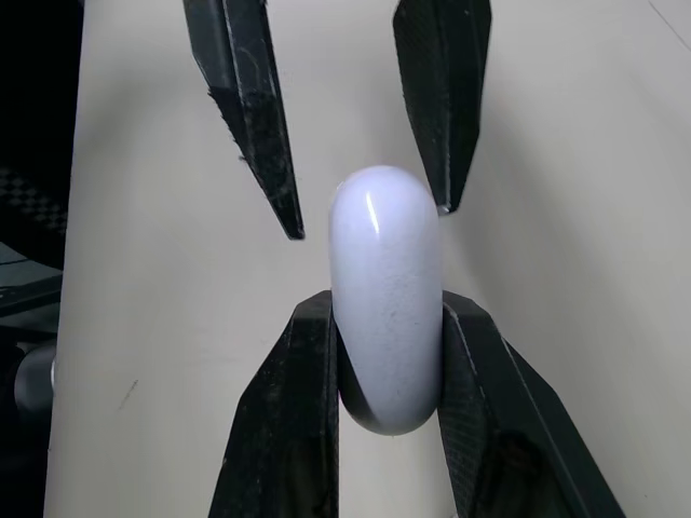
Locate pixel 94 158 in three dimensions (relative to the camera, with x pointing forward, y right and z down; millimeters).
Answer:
(280, -167, -69)

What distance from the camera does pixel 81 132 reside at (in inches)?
11.47

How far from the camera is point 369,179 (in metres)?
0.073

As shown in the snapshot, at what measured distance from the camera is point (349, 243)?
0.071 metres

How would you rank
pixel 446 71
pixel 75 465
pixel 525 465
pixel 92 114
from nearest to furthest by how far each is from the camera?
pixel 525 465 → pixel 446 71 → pixel 75 465 → pixel 92 114

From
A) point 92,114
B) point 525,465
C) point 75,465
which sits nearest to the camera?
point 525,465

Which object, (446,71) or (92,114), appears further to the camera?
(92,114)

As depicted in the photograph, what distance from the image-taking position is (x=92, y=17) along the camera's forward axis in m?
0.340

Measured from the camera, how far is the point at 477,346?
2.66 inches

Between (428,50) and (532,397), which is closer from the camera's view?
(532,397)

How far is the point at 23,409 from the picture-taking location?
12.87 inches

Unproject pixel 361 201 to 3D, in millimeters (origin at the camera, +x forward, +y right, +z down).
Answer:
(71, 3, -10)

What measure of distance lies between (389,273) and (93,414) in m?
0.207

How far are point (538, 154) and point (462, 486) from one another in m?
0.209

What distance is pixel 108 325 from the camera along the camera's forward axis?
0.228 metres

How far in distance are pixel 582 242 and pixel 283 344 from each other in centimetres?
18.6

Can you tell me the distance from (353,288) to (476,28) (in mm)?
59

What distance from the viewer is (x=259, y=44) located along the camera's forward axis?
7.7 cm

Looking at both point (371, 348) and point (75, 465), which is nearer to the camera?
point (371, 348)

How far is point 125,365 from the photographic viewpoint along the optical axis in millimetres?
216

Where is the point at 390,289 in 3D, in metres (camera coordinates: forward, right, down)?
(0.067, 0.007, 0.004)

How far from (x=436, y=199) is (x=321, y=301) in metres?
0.032

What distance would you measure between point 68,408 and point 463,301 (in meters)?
0.219
